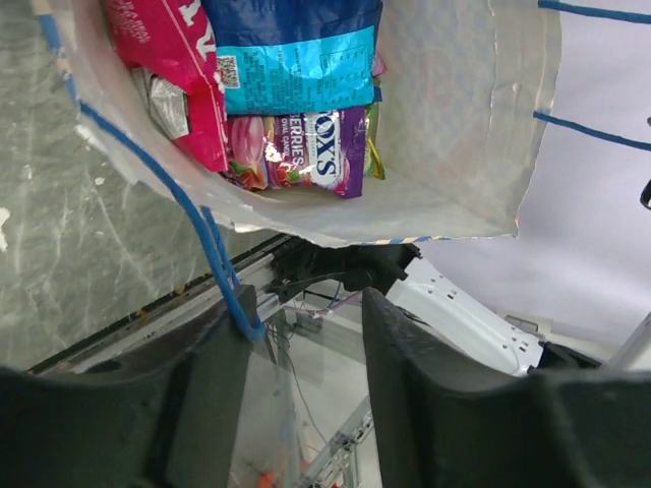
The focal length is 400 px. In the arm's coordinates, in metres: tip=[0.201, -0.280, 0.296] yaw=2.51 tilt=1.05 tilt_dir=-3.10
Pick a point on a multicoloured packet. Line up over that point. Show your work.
Multicoloured packet: pixel (303, 149)
Spot straight below the gripper: (42, 210)
Offset right in the image ≈ 0.189 m
Offset up in the image ≈ 0.040 m
Image right, in the arm's axes = (cos(yaw), sin(yaw)) = (cos(2.51), sin(2.51)) = (-0.807, 0.590)
Image up, in the arm's axes = (-sin(yaw), cos(yaw)) = (-0.590, -0.807)
Move = offset right · image right + offset up · image up = 0.189 · (-0.807, 0.590) + 0.040 · (-0.590, -0.807) = (-0.176, 0.079) m
Goal = tip + move = (0.201, -0.280) + (-0.176, 0.079) = (0.025, -0.201) m
Length of the move = √((-0.176)² + 0.079²) = 0.193 m
Lined up already (within 0.02 m)? 0.193 ≥ 0.02, so no
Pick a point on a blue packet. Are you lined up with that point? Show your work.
Blue packet: pixel (292, 56)
Spot straight below the gripper: (42, 210)
Offset right in the image ≈ 0.149 m
Offset up in the image ≈ 0.115 m
Image right, in the arm's axes = (cos(yaw), sin(yaw)) = (cos(2.51), sin(2.51)) = (-0.807, 0.590)
Image up, in the arm's axes = (-sin(yaw), cos(yaw)) = (-0.590, -0.807)
Move = offset right · image right + offset up · image up = 0.149 · (-0.807, 0.590) + 0.115 · (-0.590, -0.807) = (-0.188, -0.005) m
Goal = tip + move = (0.201, -0.280) + (-0.188, -0.005) = (0.013, -0.285) m
Length of the move = √((-0.188)² + (-0.005)²) = 0.188 m
Lined up (within 0.02 m)? 0.188 ≥ 0.02, so no
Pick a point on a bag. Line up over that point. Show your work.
Bag: pixel (478, 177)
Spot straight below the gripper: (42, 210)
Offset right in the image ≈ 0.247 m
Offset up in the image ≈ 0.017 m
Image right, in the arm's axes = (cos(yaw), sin(yaw)) = (cos(2.51), sin(2.51)) = (-0.807, 0.590)
Image up, in the arm's axes = (-sin(yaw), cos(yaw)) = (-0.590, -0.807)
Move = offset right · image right + offset up · image up = 0.247 · (-0.807, 0.590) + 0.017 · (-0.590, -0.807) = (-0.209, 0.132) m
Goal = tip + move = (0.201, -0.280) + (-0.209, 0.132) = (-0.008, -0.148) m
Length of the move = √((-0.209)² + 0.132²) = 0.247 m
Lined up already (within 0.02 m)? 0.247 ≥ 0.02, so no
